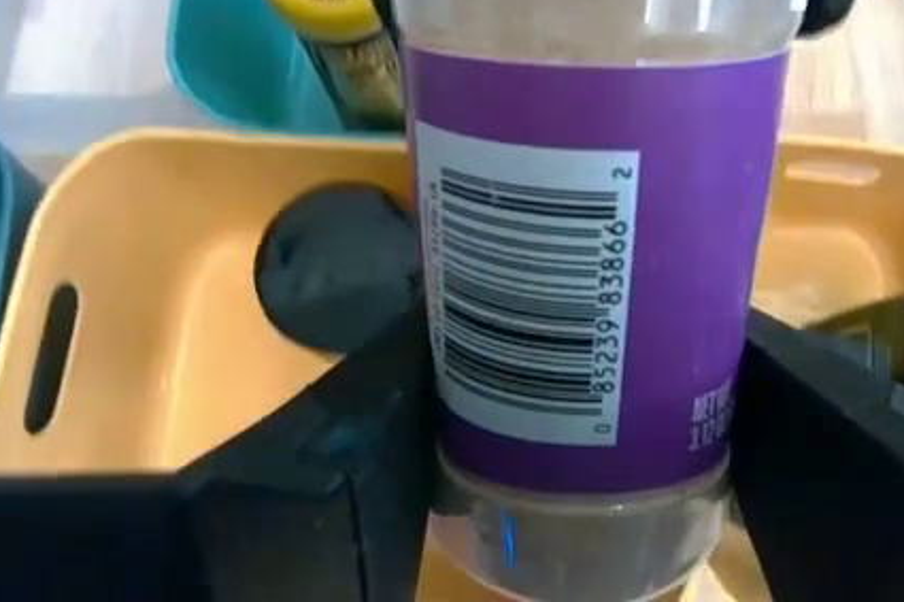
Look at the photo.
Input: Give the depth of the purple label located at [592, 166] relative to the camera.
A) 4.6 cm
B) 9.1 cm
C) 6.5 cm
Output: C
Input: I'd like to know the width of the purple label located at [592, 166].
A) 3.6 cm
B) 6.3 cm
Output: A
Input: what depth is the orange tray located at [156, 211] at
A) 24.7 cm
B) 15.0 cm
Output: A
